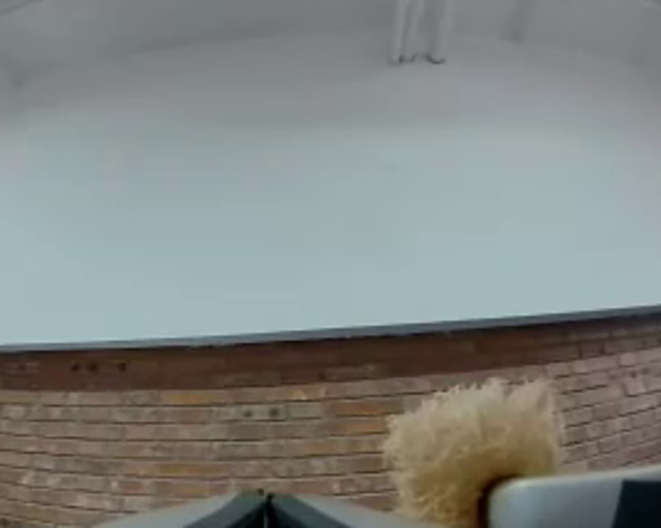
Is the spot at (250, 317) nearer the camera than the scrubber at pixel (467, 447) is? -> no
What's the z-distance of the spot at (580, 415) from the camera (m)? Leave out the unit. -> 1.187
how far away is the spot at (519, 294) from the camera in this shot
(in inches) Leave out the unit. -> 49.1
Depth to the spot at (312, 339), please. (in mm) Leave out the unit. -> 1231
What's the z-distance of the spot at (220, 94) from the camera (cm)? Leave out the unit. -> 162.1
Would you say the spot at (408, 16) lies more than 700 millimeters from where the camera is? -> yes
